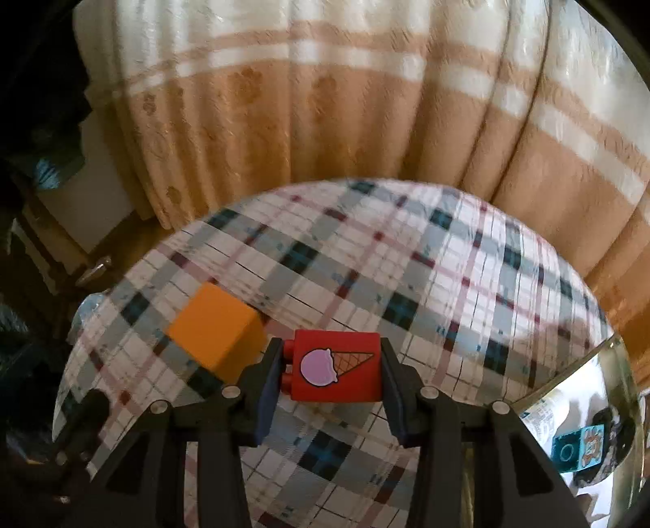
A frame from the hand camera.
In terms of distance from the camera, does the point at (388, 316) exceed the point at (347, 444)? yes
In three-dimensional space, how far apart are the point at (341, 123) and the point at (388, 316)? about 33.8 centimetres
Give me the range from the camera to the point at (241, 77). about 31.9 centimetres
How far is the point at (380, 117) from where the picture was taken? about 28.5 centimetres
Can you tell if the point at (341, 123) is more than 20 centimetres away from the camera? yes
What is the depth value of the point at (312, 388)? about 9.4 centimetres
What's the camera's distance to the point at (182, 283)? about 16.5 centimetres
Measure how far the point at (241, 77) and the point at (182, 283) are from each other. about 40.1 centimetres
